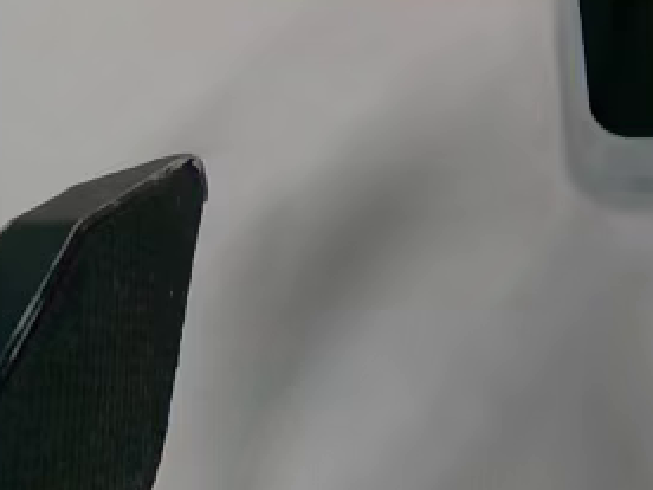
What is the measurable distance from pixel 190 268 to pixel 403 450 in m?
0.052

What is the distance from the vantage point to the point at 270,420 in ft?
0.459

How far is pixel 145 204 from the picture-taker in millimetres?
88

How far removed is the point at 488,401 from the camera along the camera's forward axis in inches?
5.45

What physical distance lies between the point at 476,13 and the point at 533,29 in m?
0.011

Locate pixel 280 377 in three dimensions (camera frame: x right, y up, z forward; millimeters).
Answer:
(-6, -19, 142)

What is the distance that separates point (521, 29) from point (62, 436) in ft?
0.387

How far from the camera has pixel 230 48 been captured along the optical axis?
0.168m

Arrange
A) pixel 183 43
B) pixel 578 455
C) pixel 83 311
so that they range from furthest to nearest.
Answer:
1. pixel 183 43
2. pixel 578 455
3. pixel 83 311

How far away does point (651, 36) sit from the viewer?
13.7cm

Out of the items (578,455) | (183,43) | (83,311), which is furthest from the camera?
(183,43)

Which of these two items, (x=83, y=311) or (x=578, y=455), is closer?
(x=83, y=311)

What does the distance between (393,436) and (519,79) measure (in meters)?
0.064

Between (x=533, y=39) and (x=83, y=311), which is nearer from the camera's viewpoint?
(x=83, y=311)

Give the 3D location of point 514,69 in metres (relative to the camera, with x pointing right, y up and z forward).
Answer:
(0.033, 0.031, 0.160)

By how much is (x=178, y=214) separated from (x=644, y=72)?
3.02 inches

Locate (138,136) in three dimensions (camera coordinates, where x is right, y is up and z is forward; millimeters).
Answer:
(-31, 19, 162)

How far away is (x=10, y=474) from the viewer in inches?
2.61

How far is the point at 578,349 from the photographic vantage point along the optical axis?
0.458 ft

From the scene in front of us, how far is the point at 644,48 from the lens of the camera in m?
0.137

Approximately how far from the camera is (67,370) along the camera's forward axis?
0.238 ft
